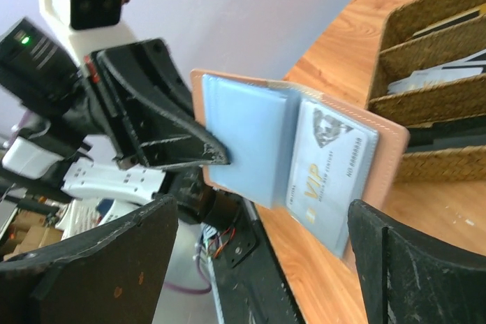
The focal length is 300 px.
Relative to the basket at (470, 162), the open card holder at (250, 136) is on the left in the image.
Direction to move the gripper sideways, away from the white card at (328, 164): left.
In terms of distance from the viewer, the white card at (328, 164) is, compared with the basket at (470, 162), closer.
